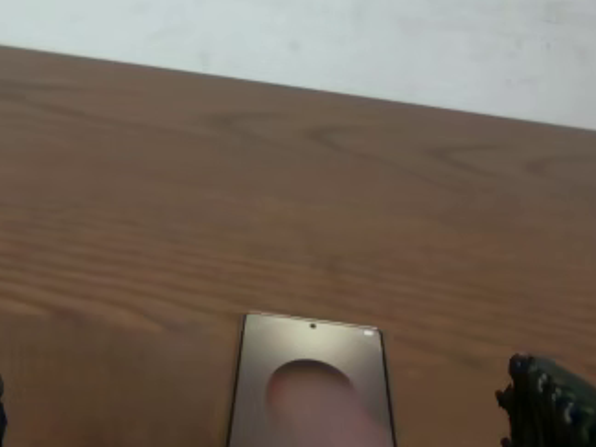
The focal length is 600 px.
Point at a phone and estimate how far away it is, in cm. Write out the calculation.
Pixel: (311, 433)
Endpoints: (232, 409), (390, 409)
Size in the image = 390 - 232 = 158 px
Real size ≈ 7.8 cm
Depth = focal length × real size / size in the image = 600 × 7.8 / 158 = 29.6 cm
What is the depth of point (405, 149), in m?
0.53
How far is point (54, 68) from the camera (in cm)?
56.6
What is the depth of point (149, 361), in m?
0.30
